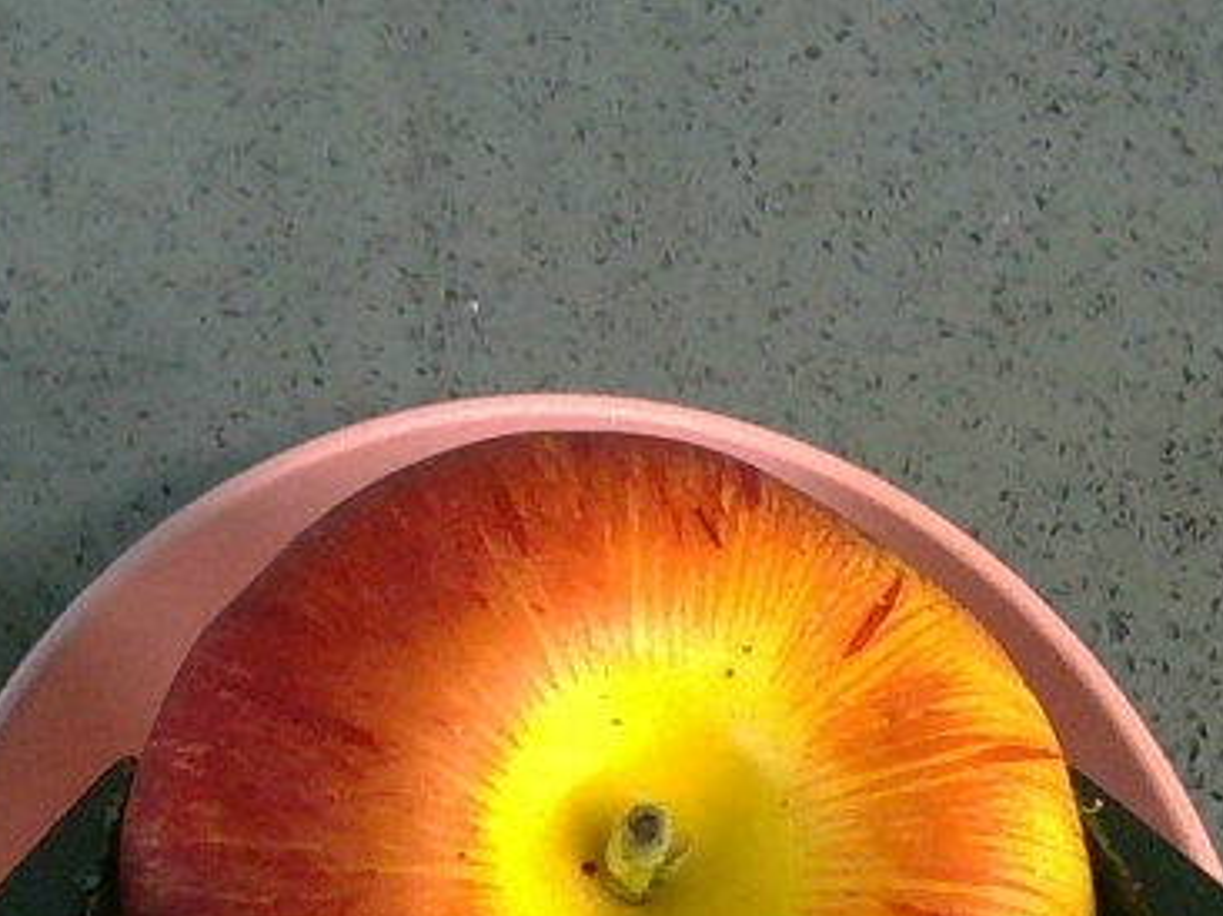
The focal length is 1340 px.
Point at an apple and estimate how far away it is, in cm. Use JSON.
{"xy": [606, 880], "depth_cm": 7.8}
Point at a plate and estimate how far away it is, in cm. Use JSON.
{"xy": [18, 753], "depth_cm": 13.6}
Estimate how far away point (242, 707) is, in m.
0.082
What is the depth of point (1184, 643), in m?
0.199
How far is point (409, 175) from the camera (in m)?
0.241
